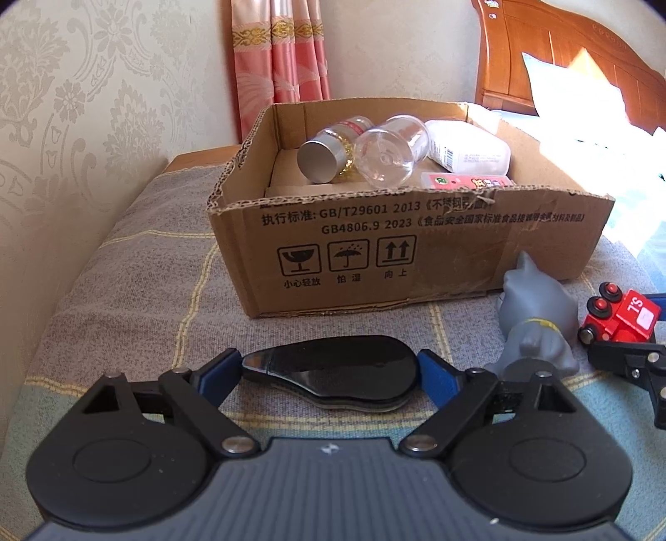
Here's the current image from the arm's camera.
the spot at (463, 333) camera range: 171 mm
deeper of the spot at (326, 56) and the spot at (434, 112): The spot at (326, 56)
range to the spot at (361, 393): 124 mm
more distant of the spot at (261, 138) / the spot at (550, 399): The spot at (261, 138)
